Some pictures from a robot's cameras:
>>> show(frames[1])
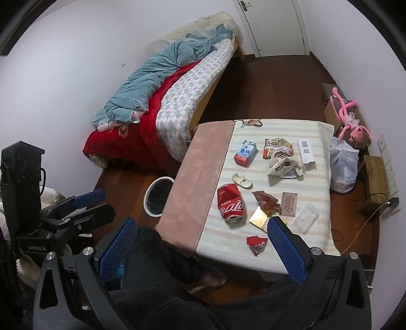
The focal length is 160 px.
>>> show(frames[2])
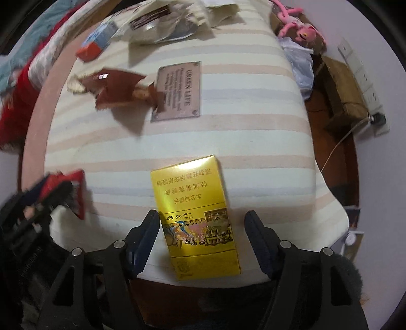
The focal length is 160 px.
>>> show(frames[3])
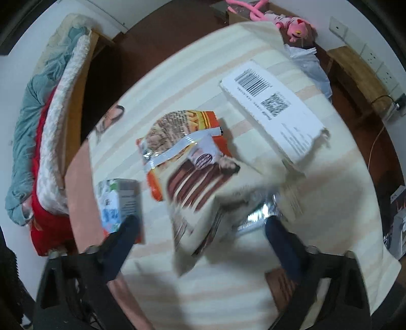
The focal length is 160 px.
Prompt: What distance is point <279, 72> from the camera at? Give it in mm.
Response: 140

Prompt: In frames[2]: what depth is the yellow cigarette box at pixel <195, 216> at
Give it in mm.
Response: 120

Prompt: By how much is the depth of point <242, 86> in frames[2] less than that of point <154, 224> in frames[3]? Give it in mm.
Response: 49

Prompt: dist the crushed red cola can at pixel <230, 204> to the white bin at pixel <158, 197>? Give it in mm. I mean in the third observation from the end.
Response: 666

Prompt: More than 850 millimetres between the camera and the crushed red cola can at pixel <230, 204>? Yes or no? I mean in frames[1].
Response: no

